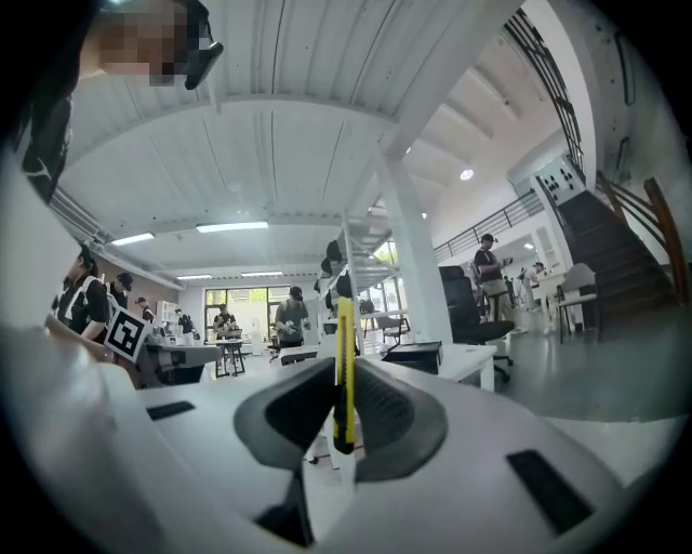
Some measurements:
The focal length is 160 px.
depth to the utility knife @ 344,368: 0.10 m
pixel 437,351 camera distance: 0.60 m
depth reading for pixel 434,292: 1.18 m
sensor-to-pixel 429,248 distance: 1.29 m
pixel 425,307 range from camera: 1.12 m
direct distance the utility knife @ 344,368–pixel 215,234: 3.91 m
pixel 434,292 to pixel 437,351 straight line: 0.68 m
